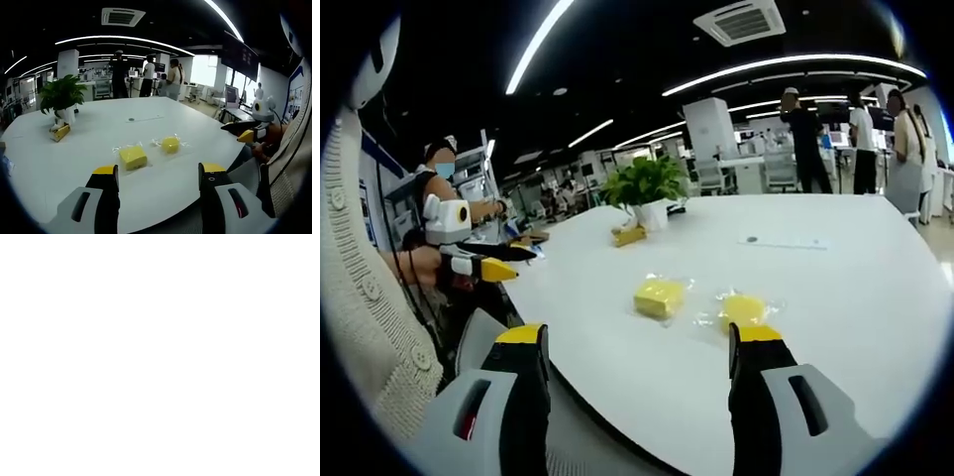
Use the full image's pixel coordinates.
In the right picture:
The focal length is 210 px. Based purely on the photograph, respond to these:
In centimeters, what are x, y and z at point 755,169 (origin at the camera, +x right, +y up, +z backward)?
(179.5, 100.4, -275.7)

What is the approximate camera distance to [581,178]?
238.07 inches

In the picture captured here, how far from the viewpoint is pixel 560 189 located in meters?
5.87

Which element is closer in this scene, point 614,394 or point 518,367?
point 518,367

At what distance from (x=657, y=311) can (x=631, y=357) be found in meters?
0.11

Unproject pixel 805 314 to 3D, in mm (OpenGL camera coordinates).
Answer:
(298, -145, -266)

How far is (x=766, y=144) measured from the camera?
449.5 centimetres

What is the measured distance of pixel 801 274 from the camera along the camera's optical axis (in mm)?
360

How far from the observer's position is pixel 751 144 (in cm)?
476.1

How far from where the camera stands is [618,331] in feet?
1.30

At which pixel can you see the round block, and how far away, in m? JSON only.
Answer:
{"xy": [743, 310], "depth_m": 0.301}

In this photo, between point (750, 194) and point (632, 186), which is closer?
point (632, 186)

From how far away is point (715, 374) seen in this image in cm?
24.3

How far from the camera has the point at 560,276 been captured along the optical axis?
28.67 inches

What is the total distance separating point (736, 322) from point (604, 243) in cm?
74.1

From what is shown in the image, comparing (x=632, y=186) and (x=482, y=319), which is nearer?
(x=482, y=319)

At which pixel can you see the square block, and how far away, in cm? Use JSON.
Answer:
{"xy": [659, 296], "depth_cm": 41.0}

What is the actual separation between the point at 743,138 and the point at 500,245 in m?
6.51

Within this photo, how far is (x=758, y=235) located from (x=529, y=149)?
595.7 cm
